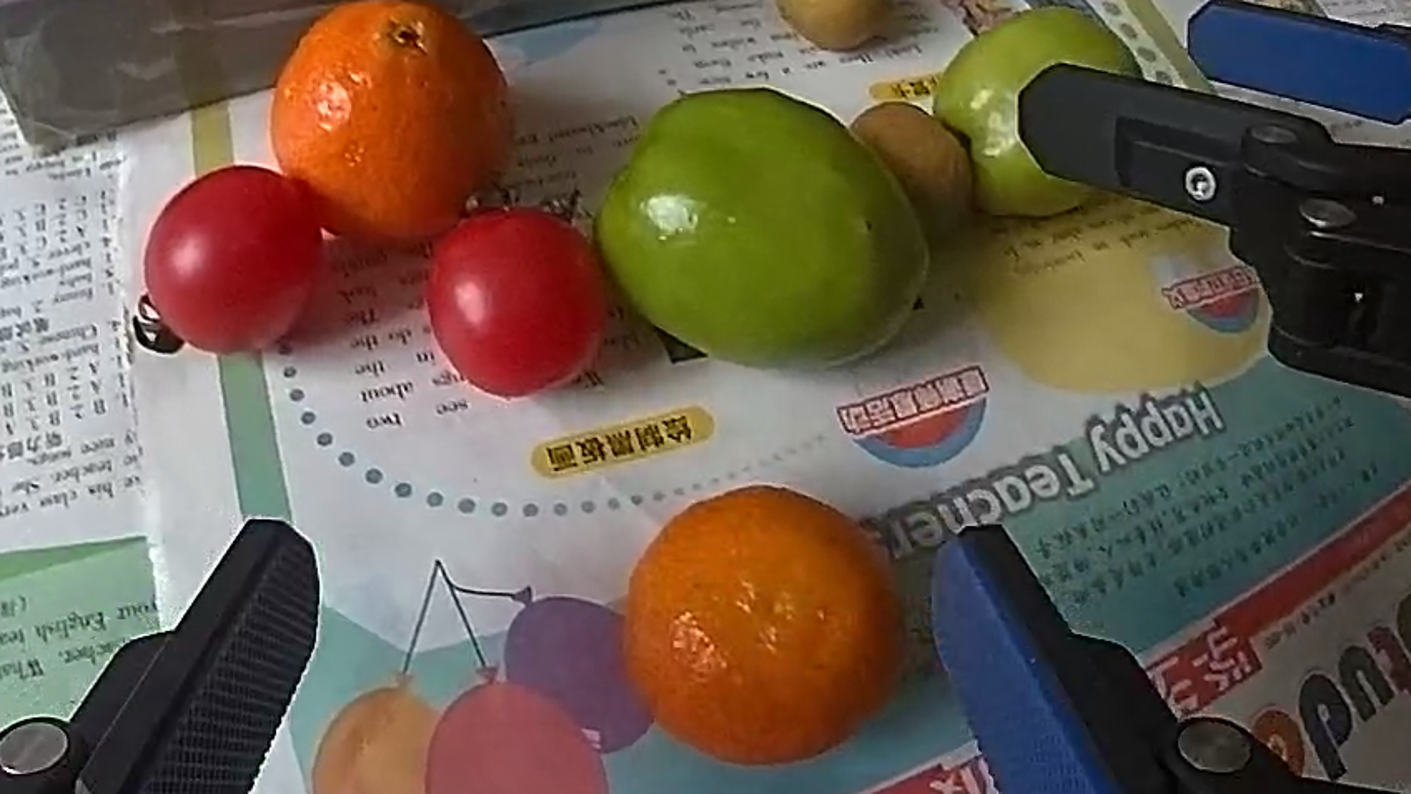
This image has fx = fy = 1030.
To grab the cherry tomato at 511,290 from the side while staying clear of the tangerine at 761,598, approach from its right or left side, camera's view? left
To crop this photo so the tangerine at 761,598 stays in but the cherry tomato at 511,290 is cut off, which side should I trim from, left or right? left
